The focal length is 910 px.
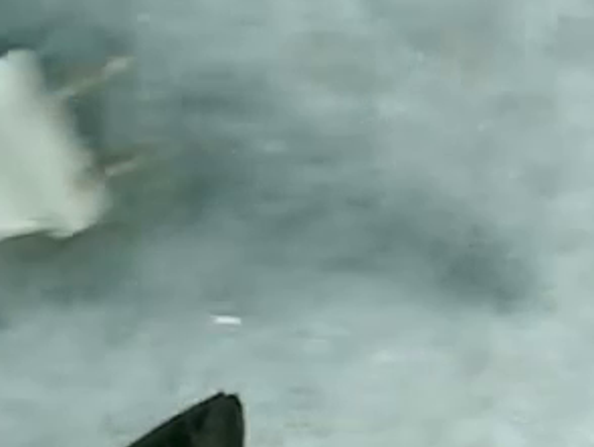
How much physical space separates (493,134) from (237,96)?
3.7 cm

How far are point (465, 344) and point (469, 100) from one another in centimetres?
3.9

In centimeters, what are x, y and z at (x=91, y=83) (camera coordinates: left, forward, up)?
(2.8, 12.8, 1.9)

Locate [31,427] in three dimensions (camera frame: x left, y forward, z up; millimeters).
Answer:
(42, 144, -32)

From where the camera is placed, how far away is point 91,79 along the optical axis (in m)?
0.13

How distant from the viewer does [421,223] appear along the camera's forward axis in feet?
0.45

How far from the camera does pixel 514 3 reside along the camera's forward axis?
0.13m

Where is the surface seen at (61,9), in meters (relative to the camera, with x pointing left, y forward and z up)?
(0.032, 0.125, 0.029)

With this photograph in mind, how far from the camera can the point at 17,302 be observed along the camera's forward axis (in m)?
0.14

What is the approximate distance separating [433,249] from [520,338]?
0.02m

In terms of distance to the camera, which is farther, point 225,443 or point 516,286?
point 516,286

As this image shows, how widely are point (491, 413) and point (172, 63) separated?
74 mm

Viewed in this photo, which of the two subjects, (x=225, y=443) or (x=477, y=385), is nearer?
(x=225, y=443)

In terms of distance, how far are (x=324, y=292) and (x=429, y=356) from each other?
20 mm

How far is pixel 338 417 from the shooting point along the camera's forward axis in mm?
145

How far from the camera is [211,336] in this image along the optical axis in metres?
0.14

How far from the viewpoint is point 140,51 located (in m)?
0.13

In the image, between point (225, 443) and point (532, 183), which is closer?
point (225, 443)

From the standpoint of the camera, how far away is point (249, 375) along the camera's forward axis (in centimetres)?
14.2

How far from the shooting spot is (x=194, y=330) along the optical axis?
0.14 m

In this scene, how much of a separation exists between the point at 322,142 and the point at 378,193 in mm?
11
